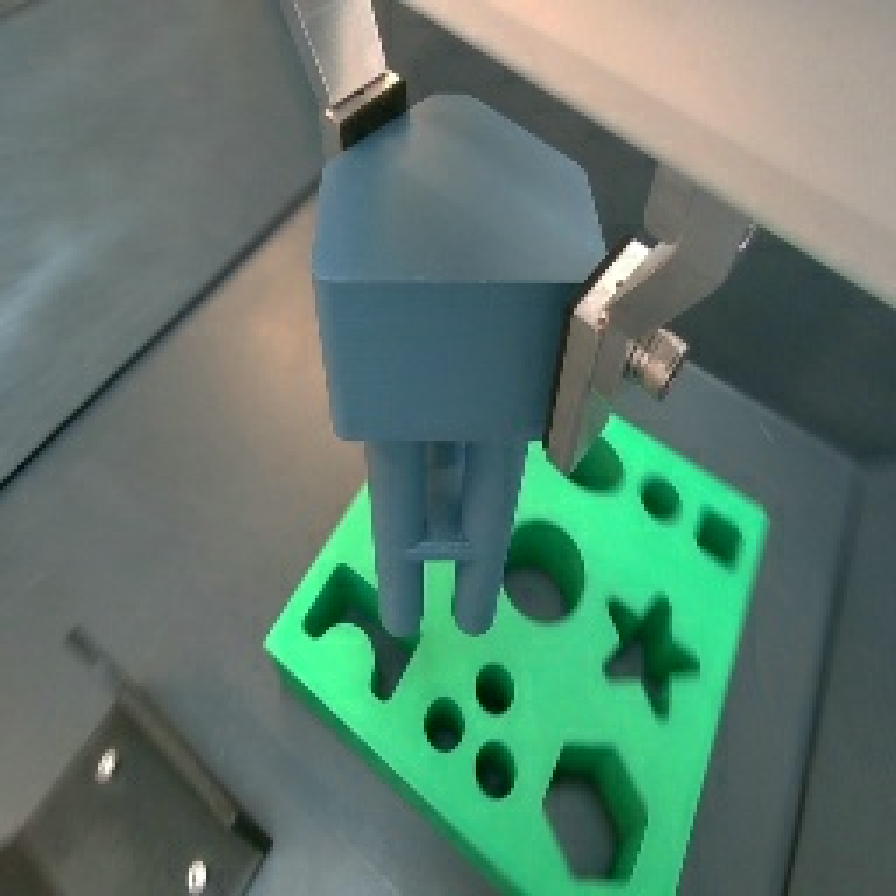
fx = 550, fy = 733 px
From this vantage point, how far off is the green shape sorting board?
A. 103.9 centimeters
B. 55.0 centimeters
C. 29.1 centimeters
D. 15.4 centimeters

C

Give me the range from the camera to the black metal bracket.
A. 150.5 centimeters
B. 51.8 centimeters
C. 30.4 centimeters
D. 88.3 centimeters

C

